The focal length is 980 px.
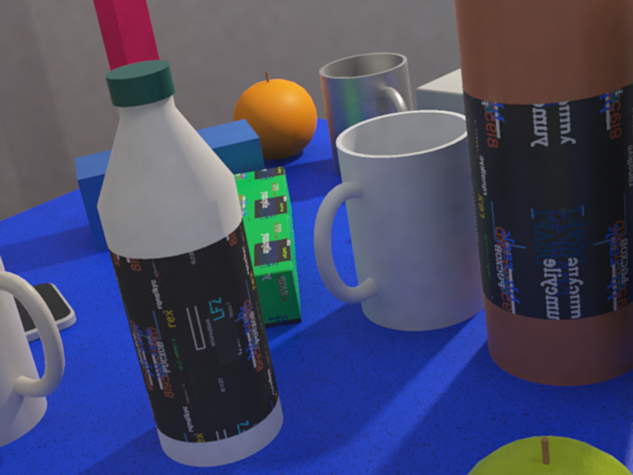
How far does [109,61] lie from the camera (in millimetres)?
2173

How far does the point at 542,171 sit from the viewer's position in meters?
0.466

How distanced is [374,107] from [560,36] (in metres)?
0.372

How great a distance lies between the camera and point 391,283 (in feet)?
1.906

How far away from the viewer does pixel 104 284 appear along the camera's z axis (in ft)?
2.368

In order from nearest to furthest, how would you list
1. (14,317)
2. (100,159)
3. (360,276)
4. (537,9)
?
(537,9)
(14,317)
(360,276)
(100,159)

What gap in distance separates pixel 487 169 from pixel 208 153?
0.139m

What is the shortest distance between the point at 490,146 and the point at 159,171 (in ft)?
0.528

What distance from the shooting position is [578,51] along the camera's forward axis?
440 millimetres

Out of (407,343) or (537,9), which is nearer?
(537,9)

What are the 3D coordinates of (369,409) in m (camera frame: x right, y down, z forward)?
(0.029, 0.092, 0.522)

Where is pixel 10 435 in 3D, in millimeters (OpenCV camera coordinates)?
(-171, 110, 547)

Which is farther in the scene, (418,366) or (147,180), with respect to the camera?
(418,366)

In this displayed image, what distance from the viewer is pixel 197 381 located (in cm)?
47.7

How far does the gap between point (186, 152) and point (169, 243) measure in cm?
4.3

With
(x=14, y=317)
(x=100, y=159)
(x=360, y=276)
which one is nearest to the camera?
(x=14, y=317)

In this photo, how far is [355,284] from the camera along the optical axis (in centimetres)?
65.8

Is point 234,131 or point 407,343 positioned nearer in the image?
point 407,343

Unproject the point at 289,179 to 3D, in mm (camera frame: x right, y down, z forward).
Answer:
(-24, -51, 864)

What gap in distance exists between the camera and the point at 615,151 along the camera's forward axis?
46.4 cm

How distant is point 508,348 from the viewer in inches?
20.66

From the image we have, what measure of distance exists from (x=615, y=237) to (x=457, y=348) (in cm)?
12.3

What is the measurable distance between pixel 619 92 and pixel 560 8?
0.052 meters
